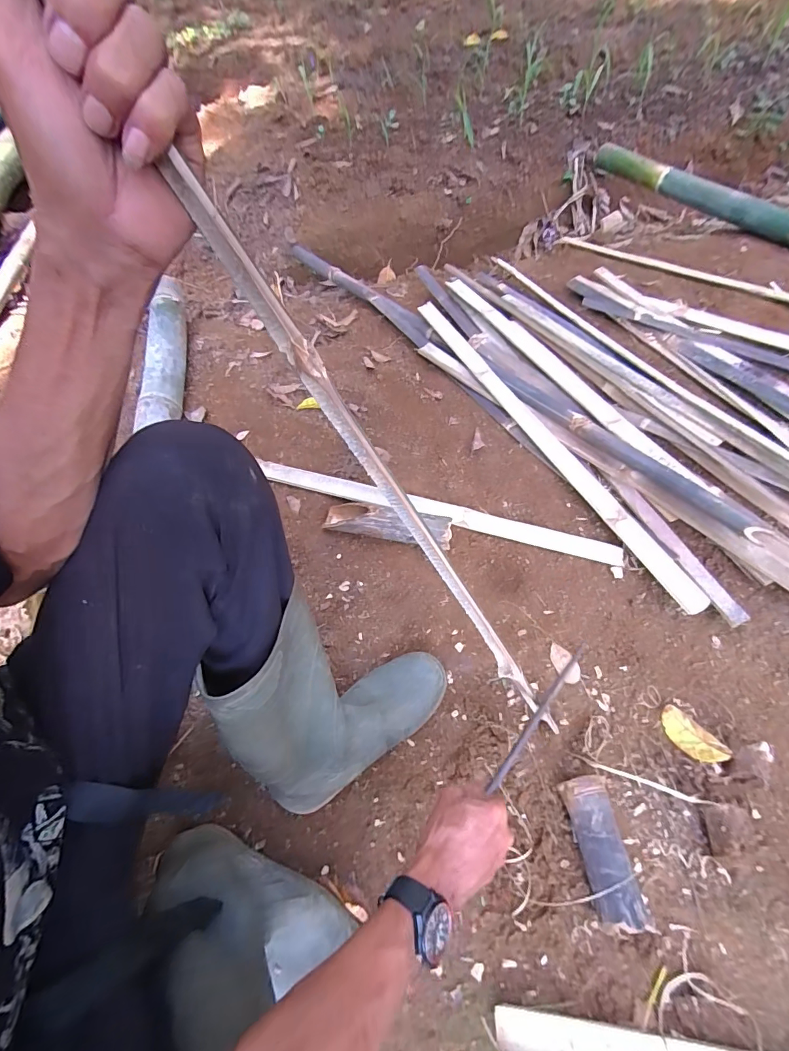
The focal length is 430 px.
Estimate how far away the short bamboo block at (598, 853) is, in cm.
49.8
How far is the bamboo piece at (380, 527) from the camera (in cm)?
72.8
